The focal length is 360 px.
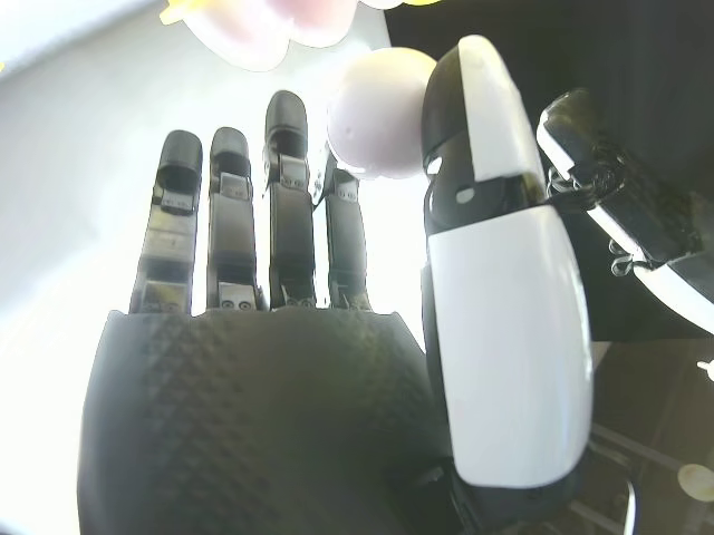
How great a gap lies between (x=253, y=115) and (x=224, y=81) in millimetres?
36

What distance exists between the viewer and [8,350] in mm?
269

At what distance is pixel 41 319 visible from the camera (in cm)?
27.5

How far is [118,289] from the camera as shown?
0.298 meters

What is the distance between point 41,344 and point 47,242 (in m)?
0.086

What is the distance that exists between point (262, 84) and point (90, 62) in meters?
0.133

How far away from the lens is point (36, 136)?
0.809ft

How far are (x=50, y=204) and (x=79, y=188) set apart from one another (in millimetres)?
23

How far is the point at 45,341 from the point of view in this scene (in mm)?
280

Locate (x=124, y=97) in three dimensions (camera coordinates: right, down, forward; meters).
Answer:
(-0.187, -0.143, 0.271)

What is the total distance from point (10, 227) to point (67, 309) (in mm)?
73

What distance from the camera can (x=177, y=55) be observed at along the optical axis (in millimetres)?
283

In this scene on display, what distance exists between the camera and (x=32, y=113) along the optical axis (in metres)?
0.243

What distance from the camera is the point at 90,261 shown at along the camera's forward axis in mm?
283

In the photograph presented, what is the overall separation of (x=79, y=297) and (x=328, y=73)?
306 millimetres

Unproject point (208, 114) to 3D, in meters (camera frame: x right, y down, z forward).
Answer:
(-0.134, -0.144, 0.307)

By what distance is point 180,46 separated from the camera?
282 mm

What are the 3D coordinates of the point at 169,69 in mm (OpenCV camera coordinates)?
(-158, -172, 282)
